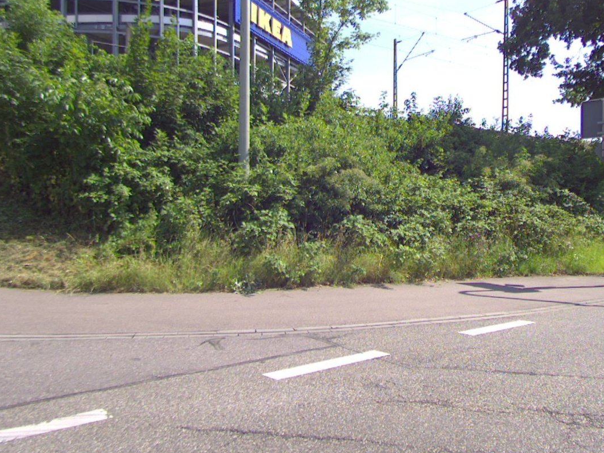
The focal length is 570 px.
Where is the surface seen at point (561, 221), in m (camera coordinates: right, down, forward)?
(7.14, -0.13, 15.18)

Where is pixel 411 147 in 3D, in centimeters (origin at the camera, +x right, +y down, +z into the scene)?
(384, -269, 1961)

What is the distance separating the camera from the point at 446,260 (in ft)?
41.9

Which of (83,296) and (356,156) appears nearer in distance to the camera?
(83,296)

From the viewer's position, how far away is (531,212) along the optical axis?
50.8 ft

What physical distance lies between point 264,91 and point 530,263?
425 inches

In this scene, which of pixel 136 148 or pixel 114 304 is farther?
pixel 136 148

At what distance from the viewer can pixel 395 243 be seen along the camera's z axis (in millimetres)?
12754

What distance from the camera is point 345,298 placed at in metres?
9.63

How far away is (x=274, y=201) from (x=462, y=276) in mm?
4575

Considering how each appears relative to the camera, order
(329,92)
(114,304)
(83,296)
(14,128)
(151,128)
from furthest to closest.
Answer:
(329,92)
(151,128)
(14,128)
(83,296)
(114,304)

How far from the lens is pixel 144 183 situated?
1211 cm

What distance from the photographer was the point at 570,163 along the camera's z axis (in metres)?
22.9

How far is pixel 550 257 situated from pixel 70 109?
12.5 m

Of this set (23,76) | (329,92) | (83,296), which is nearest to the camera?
(83,296)

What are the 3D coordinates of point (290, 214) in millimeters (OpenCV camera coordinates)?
(-236, -257, 12428)

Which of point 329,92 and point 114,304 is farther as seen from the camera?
point 329,92

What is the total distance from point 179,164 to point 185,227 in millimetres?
2146

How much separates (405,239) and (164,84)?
8.10 metres

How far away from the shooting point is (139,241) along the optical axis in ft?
37.3

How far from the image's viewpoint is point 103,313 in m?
8.53

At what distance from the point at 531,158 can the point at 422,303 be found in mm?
11372

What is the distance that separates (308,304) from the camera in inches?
360
